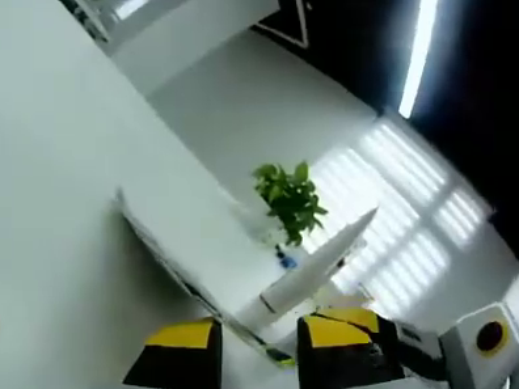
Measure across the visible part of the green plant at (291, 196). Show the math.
Real size: about 34.8 cm
Endpoints: (274, 163), (310, 231)
Apparent size = sqrt((310 - 274)^2 + (231 - 163)^2) = 77 px
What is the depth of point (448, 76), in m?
1.894
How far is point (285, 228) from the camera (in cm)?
112.6
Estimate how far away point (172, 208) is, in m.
0.355
